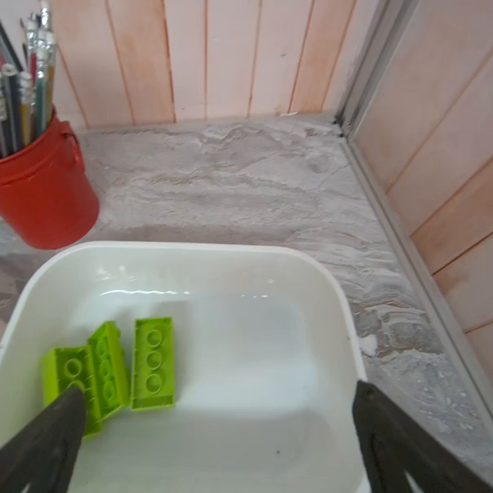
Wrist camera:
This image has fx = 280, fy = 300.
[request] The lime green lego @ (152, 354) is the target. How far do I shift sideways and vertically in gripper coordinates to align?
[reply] left: 5.5 cm, down: 8.5 cm
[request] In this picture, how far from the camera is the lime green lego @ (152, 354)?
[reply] 22.3 cm
